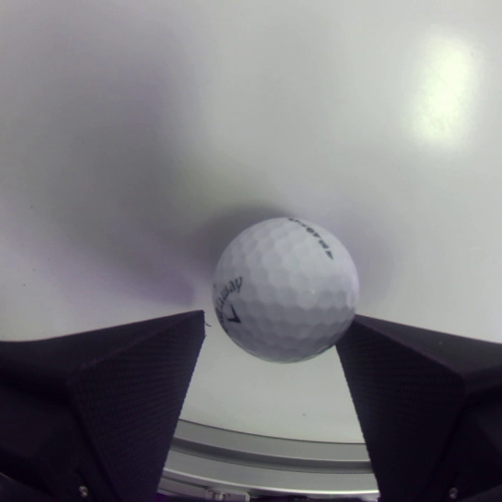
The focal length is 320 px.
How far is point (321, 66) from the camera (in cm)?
8.4
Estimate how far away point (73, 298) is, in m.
0.134
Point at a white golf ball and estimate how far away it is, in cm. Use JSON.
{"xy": [285, 289], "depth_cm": 9.5}
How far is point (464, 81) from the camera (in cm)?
8.1
